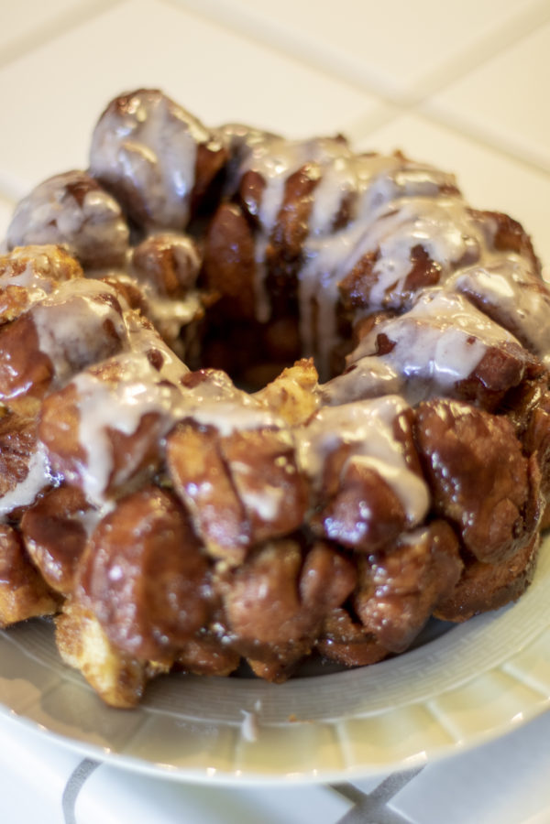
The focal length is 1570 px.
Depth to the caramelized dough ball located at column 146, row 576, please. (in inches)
19.0 in

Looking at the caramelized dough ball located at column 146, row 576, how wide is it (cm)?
4.0 cm

